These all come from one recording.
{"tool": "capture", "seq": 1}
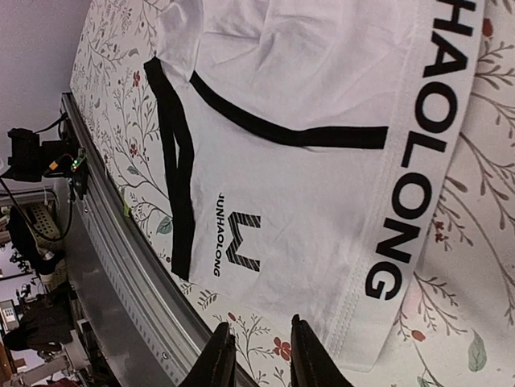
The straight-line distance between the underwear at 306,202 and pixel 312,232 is 16 mm.
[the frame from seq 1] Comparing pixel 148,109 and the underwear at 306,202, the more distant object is pixel 148,109.
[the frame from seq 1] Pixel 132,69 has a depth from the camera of 261 mm.
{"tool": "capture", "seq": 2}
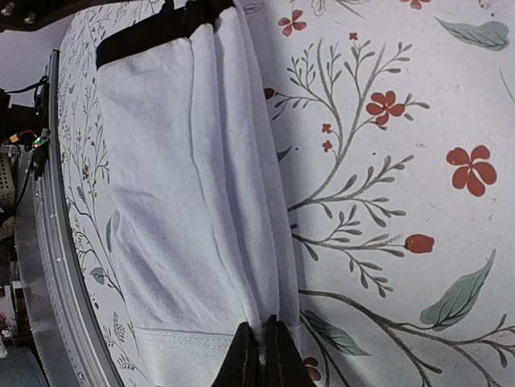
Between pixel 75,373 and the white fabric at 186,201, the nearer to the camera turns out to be the white fabric at 186,201.
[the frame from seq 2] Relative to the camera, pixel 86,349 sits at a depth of 225 mm.
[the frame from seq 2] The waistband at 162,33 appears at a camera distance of 111 mm.
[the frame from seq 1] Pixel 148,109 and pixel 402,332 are 269 mm apart.
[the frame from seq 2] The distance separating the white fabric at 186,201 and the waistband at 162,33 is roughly 82 mm.
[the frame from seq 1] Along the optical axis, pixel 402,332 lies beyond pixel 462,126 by 24 mm.
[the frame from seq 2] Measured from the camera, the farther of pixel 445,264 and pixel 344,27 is pixel 344,27.
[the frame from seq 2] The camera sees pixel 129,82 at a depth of 120 mm.
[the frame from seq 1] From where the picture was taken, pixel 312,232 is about 147 mm away.
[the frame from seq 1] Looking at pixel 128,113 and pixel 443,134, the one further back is pixel 128,113.
